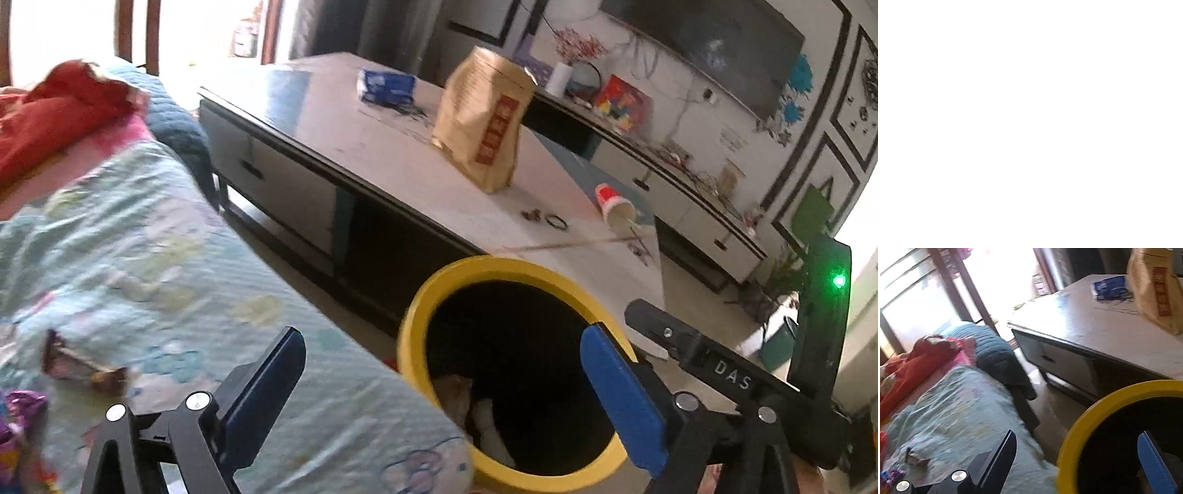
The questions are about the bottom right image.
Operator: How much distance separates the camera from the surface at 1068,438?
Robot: 28.0 centimeters
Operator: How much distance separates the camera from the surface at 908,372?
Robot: 62.1 centimeters
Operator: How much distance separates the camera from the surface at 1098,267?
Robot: 177.0 centimeters
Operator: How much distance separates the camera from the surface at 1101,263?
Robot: 177.7 centimeters
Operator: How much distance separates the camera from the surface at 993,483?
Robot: 8.0 centimeters
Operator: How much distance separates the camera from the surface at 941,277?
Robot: 148.5 centimeters
